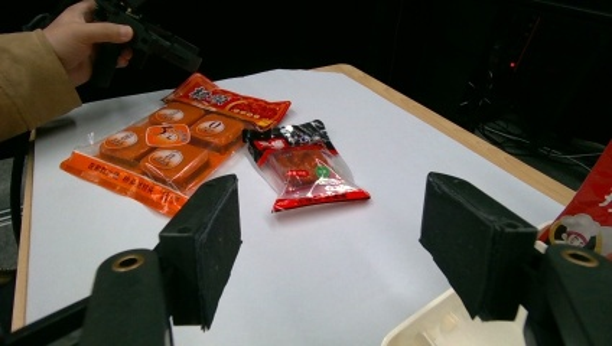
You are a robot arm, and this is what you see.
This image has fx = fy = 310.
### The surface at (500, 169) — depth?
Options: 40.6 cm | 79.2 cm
40.6 cm

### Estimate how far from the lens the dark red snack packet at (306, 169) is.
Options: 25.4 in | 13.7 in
13.7 in

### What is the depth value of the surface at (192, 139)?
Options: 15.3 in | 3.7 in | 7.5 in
15.3 in

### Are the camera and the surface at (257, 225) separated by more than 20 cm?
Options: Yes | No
Yes

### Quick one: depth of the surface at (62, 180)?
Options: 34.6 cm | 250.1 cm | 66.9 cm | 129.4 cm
34.6 cm

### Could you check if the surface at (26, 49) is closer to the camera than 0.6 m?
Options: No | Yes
Yes

